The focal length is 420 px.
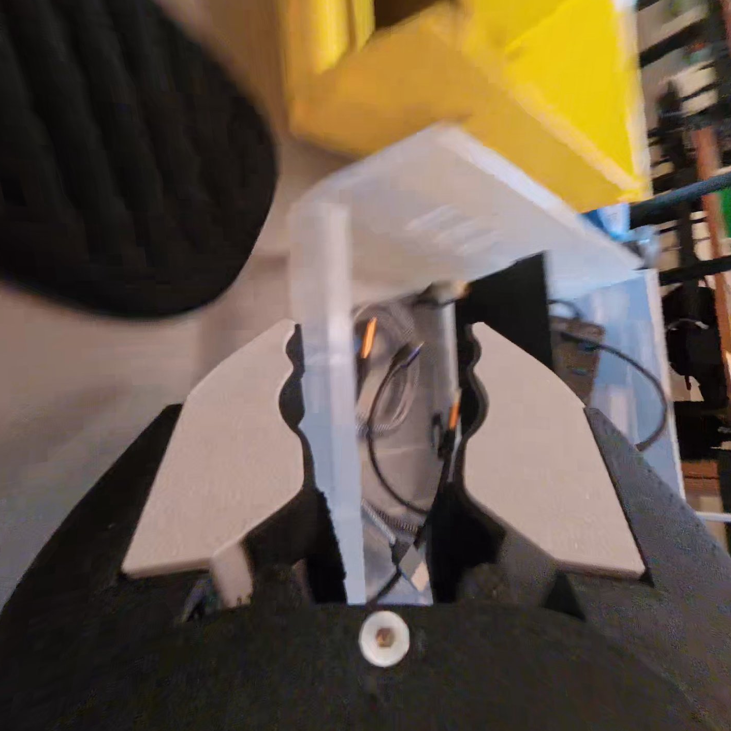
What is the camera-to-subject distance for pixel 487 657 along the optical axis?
49 millimetres

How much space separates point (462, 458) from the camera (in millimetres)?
79

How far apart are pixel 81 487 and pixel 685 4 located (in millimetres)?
7149

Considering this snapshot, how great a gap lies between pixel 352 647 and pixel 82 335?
0.503 feet

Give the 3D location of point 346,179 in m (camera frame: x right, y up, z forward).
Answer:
(-0.007, 0.076, 0.169)

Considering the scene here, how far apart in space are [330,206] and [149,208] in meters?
0.069

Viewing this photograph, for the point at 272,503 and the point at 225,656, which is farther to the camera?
the point at 272,503

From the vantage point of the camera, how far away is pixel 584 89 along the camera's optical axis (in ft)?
1.146

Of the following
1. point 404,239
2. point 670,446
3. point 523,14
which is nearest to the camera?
point 404,239

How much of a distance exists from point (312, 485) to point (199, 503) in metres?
0.019

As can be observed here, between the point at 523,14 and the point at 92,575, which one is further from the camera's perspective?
the point at 523,14

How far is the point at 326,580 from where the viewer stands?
0.569ft

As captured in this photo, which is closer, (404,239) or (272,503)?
(272,503)

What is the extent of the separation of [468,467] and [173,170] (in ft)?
0.518

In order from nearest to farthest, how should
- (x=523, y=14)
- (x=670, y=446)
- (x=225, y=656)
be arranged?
(x=225, y=656) → (x=670, y=446) → (x=523, y=14)

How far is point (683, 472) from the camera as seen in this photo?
7.105 ft

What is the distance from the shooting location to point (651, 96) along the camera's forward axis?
3.265 meters

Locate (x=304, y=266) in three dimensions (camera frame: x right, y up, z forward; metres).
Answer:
(-0.027, 0.045, 0.190)

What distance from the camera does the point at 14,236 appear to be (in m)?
0.131

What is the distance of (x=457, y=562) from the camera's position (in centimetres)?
24.7

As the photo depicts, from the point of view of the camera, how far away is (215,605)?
66 millimetres

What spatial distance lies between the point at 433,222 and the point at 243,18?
0.145 meters

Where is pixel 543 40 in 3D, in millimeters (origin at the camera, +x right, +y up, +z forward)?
(167, 303, 372)
